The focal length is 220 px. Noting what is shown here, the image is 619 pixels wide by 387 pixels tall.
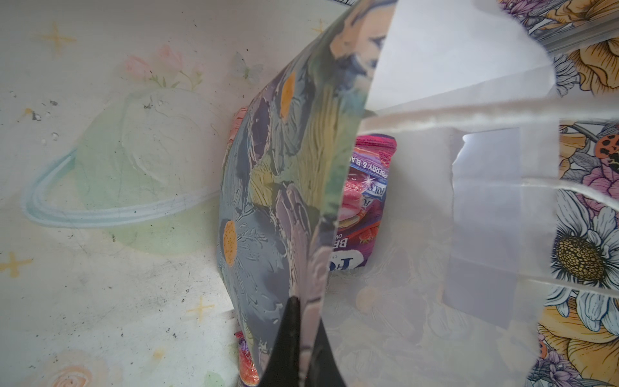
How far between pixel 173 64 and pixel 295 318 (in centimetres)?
30.0

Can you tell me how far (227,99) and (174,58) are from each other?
7.0cm

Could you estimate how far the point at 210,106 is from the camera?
278mm

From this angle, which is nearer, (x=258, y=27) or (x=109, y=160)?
(x=109, y=160)

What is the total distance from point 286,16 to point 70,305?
1.394ft

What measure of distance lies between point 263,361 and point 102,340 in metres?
0.249

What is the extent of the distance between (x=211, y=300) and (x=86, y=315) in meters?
0.125

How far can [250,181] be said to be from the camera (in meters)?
0.124

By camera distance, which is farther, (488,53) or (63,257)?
(63,257)

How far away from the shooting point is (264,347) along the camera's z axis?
0.115m

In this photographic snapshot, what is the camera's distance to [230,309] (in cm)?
30.0

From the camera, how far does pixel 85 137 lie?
228mm

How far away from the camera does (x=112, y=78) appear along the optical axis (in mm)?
236

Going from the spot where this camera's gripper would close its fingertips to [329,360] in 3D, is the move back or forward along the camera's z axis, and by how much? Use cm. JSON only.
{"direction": "back", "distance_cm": 3.1}

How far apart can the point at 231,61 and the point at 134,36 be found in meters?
0.104

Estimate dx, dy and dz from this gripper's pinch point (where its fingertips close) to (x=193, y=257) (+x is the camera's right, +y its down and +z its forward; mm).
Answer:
(-144, 31, 182)

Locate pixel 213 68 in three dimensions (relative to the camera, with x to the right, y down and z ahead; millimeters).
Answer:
(-118, -145, 278)

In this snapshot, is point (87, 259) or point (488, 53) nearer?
point (488, 53)

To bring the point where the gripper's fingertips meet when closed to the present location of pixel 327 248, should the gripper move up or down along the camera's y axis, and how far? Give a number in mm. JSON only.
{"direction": "up", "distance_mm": 35}

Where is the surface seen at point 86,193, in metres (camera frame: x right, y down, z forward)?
(-0.234, 0.004, 0.231)

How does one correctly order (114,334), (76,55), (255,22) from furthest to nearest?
(255,22)
(114,334)
(76,55)

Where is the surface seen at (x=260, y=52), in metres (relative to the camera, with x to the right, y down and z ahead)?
(-0.064, -0.179, 0.302)

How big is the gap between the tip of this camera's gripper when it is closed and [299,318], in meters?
0.017

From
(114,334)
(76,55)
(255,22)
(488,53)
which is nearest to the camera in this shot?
(488,53)

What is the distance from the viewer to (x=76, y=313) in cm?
23.2

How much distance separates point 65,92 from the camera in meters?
0.220

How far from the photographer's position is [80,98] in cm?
22.5
